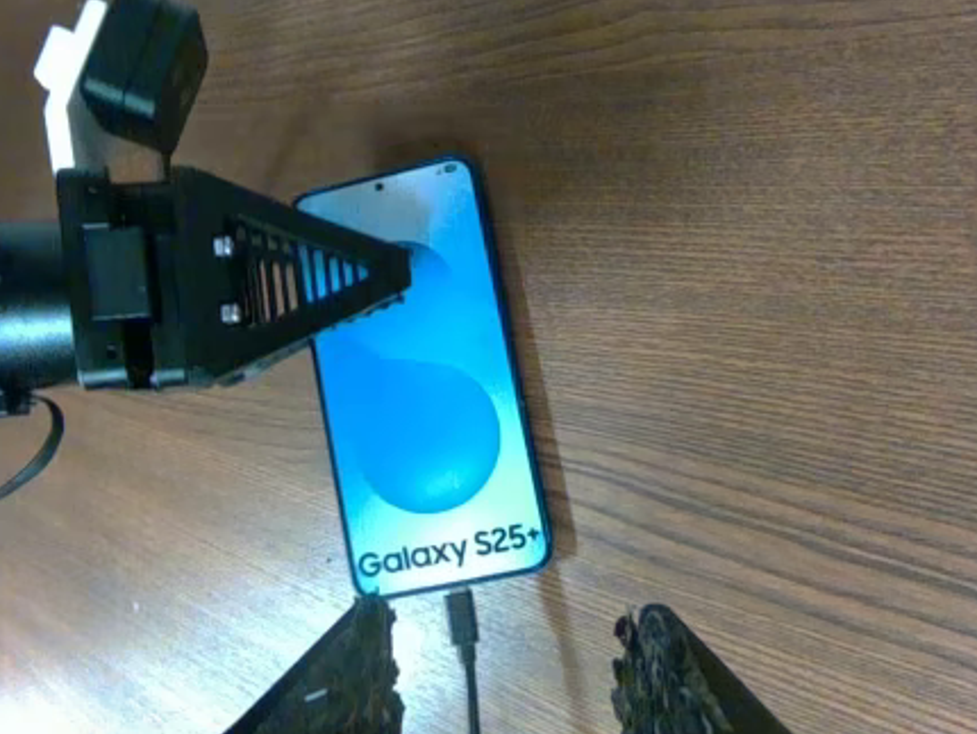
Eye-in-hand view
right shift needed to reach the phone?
No
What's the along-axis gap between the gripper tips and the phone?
~17.3 centimeters
